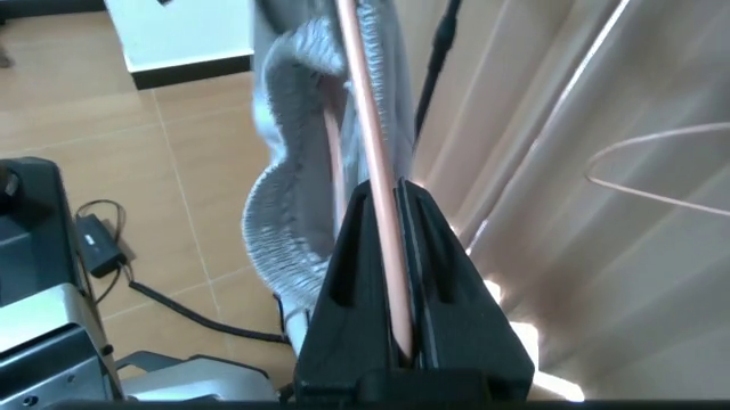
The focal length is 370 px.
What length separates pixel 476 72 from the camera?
77.8 cm

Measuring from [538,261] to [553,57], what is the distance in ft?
1.546

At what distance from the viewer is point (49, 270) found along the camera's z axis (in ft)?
1.253

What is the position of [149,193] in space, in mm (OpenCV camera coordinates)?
(-732, -49, 1257)

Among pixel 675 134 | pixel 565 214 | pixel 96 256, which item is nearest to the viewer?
pixel 675 134

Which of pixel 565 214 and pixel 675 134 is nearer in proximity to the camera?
pixel 675 134

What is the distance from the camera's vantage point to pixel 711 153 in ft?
1.651

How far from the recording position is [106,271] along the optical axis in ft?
3.492

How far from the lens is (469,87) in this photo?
2.680 ft

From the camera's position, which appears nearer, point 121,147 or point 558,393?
point 558,393

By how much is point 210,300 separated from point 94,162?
2.397ft

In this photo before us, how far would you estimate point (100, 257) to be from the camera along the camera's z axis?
1051 mm

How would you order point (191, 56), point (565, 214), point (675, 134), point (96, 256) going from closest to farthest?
point (675, 134)
point (565, 214)
point (96, 256)
point (191, 56)

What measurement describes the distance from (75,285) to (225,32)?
1506mm

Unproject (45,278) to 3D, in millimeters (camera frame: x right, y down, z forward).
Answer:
(-327, 73, 375)

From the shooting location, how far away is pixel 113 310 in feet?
3.336

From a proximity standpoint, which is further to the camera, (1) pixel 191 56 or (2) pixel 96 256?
(1) pixel 191 56

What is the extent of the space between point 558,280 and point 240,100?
1332mm

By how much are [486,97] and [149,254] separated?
1.044 metres

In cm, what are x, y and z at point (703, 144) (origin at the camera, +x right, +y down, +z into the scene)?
(46.2, -8.7, 50.6)

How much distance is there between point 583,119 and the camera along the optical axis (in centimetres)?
63.1

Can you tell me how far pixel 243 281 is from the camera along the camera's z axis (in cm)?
109.8

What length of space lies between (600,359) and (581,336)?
0.060 m
